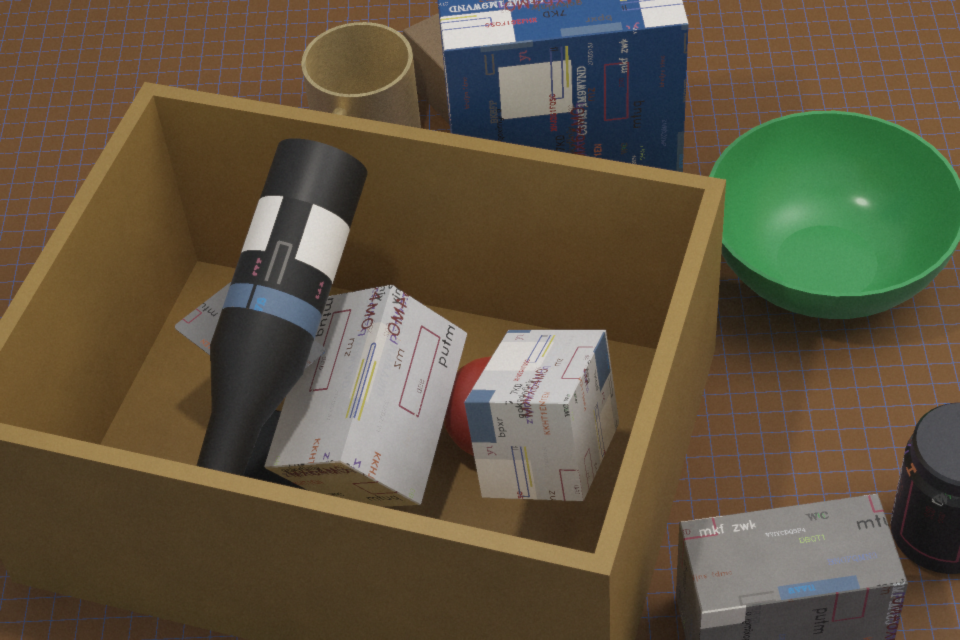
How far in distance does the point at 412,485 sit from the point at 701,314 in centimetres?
21.2

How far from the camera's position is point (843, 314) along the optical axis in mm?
1214

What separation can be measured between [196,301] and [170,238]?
0.055m

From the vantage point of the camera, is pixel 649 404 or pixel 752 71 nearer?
pixel 649 404

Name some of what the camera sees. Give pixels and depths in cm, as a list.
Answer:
- box (543, 415): 104.0 cm

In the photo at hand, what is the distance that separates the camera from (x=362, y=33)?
1.376 m

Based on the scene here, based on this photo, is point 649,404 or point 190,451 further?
point 190,451

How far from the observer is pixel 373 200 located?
48.13 inches

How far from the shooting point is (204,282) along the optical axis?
1.320 m

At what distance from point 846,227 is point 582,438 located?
36.0 cm

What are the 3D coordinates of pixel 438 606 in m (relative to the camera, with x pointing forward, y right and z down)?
(1.023, -0.024, 0.164)

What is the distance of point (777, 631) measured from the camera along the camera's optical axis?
1.050m

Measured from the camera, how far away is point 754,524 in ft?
3.473

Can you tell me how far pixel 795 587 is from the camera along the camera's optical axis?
1029mm

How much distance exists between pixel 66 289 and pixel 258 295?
5.39 inches

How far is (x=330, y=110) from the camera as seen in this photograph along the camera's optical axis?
1335 mm

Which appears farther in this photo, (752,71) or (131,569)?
(752,71)

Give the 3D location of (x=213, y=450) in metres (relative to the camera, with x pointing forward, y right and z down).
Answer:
(1.077, -0.160, 0.078)
